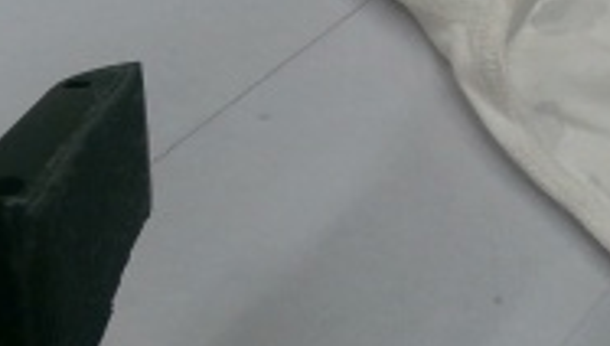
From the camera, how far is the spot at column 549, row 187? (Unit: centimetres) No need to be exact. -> 16
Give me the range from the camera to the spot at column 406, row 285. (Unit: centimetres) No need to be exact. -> 15
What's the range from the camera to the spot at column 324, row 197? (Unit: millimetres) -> 159
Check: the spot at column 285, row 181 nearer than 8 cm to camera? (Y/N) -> N
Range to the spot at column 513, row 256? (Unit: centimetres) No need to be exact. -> 15
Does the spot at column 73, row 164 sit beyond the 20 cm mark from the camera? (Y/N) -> N
